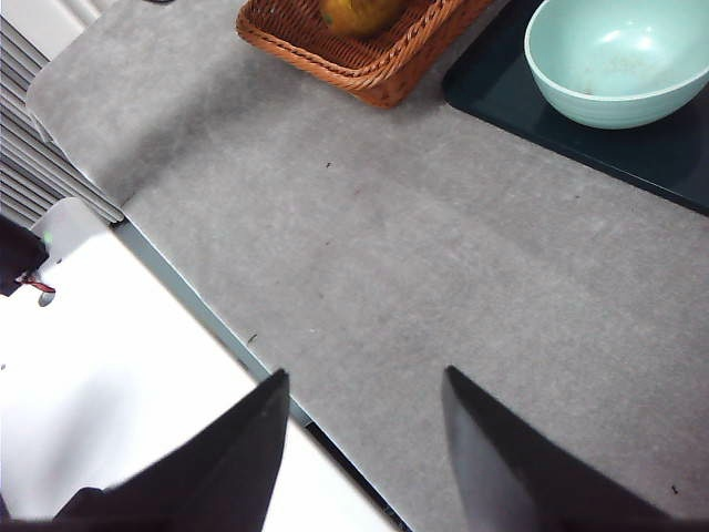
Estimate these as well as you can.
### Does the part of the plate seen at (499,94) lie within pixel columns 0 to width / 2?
No.

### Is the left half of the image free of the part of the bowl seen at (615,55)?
Yes.

